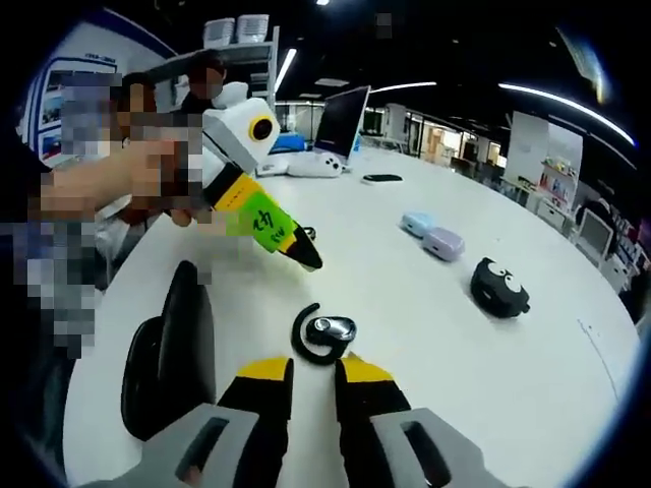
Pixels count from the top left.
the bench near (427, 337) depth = 13.9 centimetres
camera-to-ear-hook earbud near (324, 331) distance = 13.3 centimetres
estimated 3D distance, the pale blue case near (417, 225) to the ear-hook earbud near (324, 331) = 20.0 centimetres
